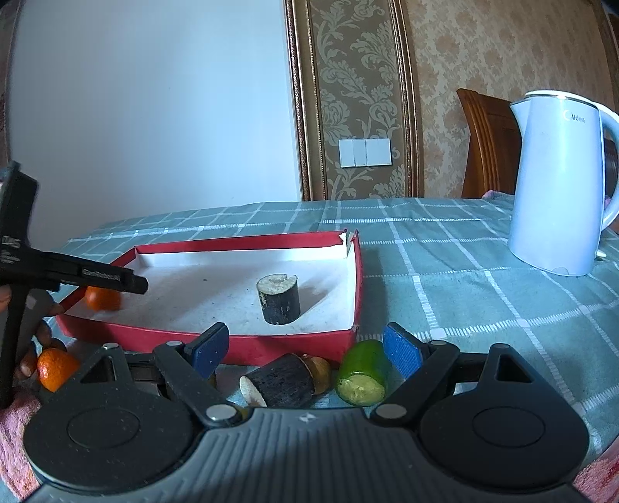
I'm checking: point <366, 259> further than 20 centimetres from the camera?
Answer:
yep
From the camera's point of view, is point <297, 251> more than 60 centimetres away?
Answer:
nope
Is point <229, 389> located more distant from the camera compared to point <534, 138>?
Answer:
nope
